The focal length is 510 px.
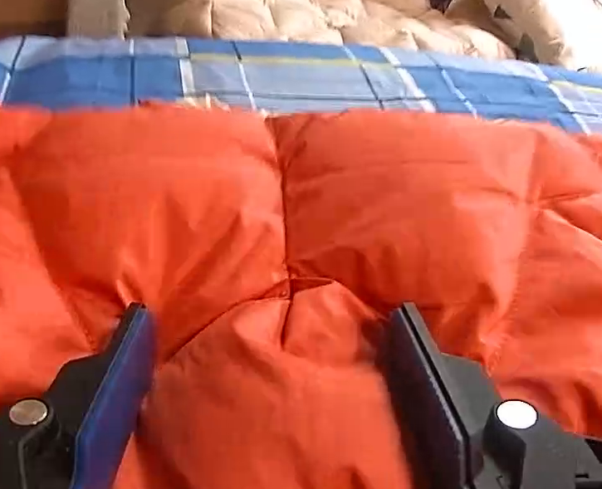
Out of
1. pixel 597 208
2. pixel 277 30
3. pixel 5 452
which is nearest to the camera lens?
pixel 5 452

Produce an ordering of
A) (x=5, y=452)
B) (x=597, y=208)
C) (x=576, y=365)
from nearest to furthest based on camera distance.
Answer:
(x=5, y=452) → (x=576, y=365) → (x=597, y=208)

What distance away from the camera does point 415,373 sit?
0.10m

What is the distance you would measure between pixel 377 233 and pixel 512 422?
0.239 feet

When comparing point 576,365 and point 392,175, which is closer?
point 576,365

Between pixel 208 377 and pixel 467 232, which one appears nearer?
pixel 208 377

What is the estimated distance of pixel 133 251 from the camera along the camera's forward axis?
12.4 centimetres

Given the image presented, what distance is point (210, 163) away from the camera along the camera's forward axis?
0.15 m

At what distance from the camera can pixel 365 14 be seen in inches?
30.11

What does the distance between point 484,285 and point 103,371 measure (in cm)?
9.5

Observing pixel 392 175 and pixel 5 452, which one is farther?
pixel 392 175

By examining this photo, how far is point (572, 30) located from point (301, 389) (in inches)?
32.15

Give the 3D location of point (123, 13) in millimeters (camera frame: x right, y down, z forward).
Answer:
(-192, -248, 486)

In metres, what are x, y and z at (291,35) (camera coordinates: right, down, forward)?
(-0.011, -0.271, 0.622)

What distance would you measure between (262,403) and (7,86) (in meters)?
0.31

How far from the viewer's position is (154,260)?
125 millimetres

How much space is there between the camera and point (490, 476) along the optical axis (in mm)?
68

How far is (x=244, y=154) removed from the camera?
6.16 inches

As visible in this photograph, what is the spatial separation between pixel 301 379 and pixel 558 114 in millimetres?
423

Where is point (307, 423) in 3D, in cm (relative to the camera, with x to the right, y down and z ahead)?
(0.2, 3.5, 9.4)

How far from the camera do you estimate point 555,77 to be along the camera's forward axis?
1.556 feet

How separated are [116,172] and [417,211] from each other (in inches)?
3.39

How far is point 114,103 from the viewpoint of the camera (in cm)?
30.2
